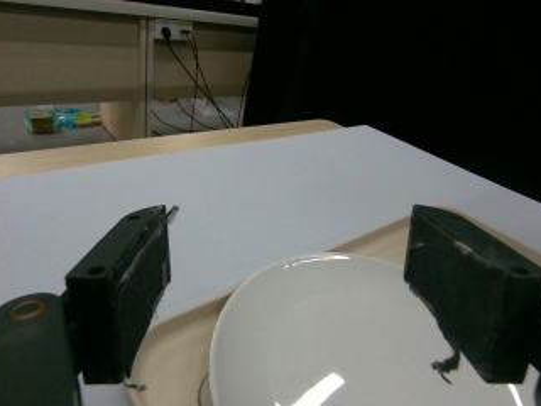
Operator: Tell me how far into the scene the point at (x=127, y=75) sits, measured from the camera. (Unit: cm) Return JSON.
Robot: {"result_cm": 143.7}
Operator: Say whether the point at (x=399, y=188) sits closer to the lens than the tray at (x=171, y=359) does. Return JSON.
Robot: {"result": false}
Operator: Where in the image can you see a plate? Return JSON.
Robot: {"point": [340, 337]}
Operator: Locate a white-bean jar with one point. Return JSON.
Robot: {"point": null}
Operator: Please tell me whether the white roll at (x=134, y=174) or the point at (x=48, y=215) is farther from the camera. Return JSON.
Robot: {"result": null}
